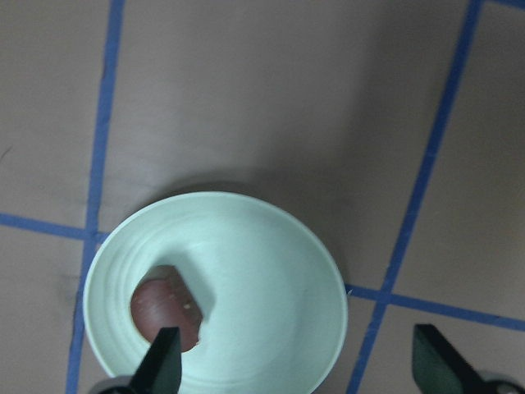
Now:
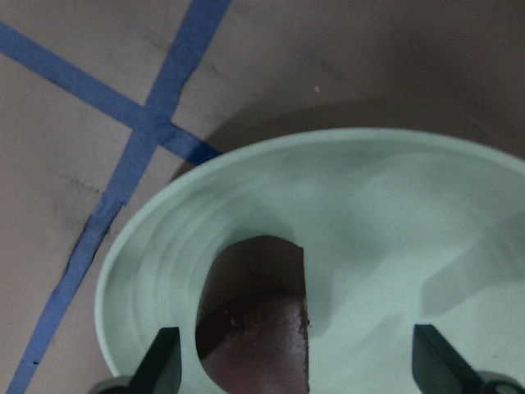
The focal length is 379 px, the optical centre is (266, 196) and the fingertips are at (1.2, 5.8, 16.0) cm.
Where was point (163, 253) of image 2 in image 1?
[115, 295]
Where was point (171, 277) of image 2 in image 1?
[125, 310]
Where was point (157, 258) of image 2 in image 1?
[112, 299]
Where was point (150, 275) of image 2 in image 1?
[113, 310]
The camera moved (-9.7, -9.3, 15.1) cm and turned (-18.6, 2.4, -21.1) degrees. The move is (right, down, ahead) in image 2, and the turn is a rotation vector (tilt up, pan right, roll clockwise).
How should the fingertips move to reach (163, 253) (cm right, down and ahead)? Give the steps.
Match in image 1: (115, 295)
Lens distortion: small
Corrected for the turn = (115, 295) rotated by (18.6, -2.4, 21.1) degrees = (94, 109)
Disparity in y = 109 - 253 = -144 px
Pixels from centre = 109 - 196 = -87 px
Depth = (focal length * move down - pixels from centre * move ahead) / disparity = (379 * (-9.3) - (-87) * 15.1) / (-144) = (-3524.7 - (-1313.7)) / (-144) = -2211 / (-144) = 15.4 cm
Right of the camera = (x - centre x) * depth / focal length = (163 - 266) * 15.4 / 379 = -4.2 cm
Down from the camera = (y - centre y) * depth / focal length = (253 - 196) * 15.4 / 379 = 2.3 cm
From the fingertips = (right, down, depth) - fingertips = (-4.2, 2.3, 15.4) - (1.2, 5.8, 16.0) = (-5.4, -3.5, -0.6) cm
Between the fingers? no
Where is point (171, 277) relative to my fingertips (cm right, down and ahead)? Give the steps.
Match in image 1: (125, 310)
Lens distortion: small
Corrected for the turn = (125, 310) rotated by (18.6, -2.4, 21.1) degrees = (101, 127)
Disparity in y = 127 - 277 = -150 px
Pixels from centre = 127 - 196 = -69 px
Depth = (focal length * move down - pixels from centre * move ahead) / disparity = (379 * (-9.3) - (-69) * 15.1) / (-150) = (-3524.7 - (-1041.9)) / (-150) = -2482.8 / (-150) = 16.6 cm
Right of the camera = (x - centre x) * depth / focal length = (171 - 266) * 16.6 / 379 = -4.2 cm
Down from the camera = (y - centre y) * depth / focal length = (277 - 196) * 16.6 / 379 = 3.5 cm
From the fingertips = (right, down, depth) - fingertips = (-4.2, 3.5, 16.6) - (1.2, 5.8, 16.0) = (-5.4, -2.3, 0.6) cm
Between the fingers? no
